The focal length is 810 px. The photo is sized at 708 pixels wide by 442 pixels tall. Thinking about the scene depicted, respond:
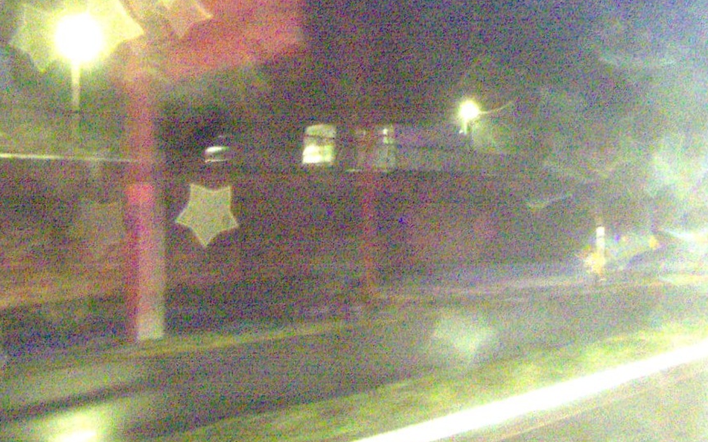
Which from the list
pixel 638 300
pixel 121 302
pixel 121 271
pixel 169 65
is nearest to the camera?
pixel 169 65

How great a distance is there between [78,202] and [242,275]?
5.60 meters

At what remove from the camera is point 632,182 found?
46124mm

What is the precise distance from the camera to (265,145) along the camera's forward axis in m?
22.0

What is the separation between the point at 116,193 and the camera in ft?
54.5

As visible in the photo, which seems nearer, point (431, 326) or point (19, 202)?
point (431, 326)

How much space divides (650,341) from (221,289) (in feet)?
34.7

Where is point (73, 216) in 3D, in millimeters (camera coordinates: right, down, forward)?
(-5523, -87, 15466)

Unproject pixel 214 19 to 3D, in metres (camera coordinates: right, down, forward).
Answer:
(-1.42, -1.98, 8.12)

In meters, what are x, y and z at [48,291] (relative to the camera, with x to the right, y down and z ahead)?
(-5.73, 1.28, 14.76)

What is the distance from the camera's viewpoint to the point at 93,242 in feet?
52.0

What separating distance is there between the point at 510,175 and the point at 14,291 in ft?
94.8

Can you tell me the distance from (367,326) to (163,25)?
4.15m

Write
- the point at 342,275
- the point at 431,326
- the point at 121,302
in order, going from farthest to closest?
the point at 342,275 > the point at 121,302 > the point at 431,326

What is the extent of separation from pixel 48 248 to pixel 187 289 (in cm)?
369

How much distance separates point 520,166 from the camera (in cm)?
4155

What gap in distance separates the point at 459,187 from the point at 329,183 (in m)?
10.4

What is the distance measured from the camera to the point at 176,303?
48.0 feet

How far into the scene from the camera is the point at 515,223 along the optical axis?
39.3m

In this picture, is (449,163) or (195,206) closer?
(195,206)

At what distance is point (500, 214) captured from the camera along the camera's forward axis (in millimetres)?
37631

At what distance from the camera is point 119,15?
9258 mm
